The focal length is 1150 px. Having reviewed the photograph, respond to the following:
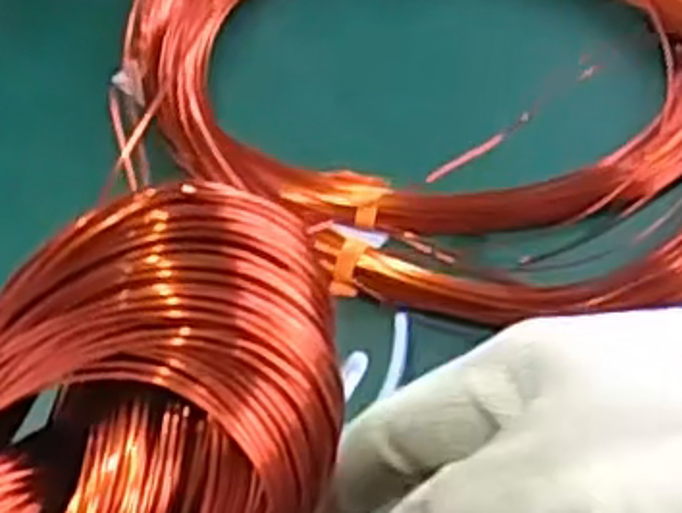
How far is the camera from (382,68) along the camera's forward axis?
41.3cm

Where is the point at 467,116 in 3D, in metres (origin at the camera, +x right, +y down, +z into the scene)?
(0.044, -0.048, 0.400)

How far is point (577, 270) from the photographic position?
355 mm

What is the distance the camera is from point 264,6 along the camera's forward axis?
0.424 metres

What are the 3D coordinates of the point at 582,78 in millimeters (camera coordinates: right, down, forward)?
(83, -61, 398)

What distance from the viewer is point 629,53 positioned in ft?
1.311

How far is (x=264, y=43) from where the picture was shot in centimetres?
41.8

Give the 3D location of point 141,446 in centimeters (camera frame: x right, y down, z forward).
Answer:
(-2.8, 2.7, 16.3)

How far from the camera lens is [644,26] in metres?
0.404

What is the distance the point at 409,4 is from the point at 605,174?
0.332 feet

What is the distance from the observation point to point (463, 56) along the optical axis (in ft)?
1.352

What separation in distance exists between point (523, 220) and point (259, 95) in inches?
4.09

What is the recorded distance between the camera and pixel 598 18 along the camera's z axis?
1.345ft

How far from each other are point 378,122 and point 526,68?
0.055m

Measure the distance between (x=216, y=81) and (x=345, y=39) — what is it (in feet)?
0.163

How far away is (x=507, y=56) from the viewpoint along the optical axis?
409mm
